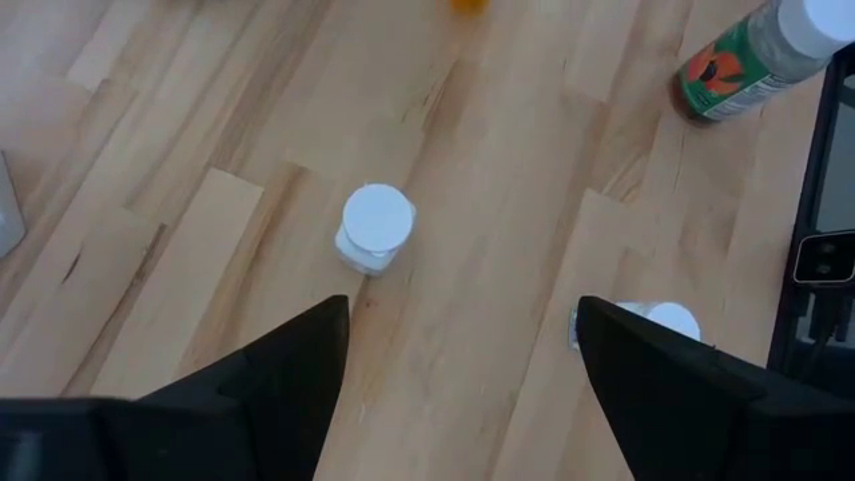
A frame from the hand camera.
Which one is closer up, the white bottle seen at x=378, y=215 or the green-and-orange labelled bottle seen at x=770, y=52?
the white bottle
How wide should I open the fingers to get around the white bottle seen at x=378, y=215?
4 centimeters
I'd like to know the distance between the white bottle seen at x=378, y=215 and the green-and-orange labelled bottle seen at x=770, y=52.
30 centimeters
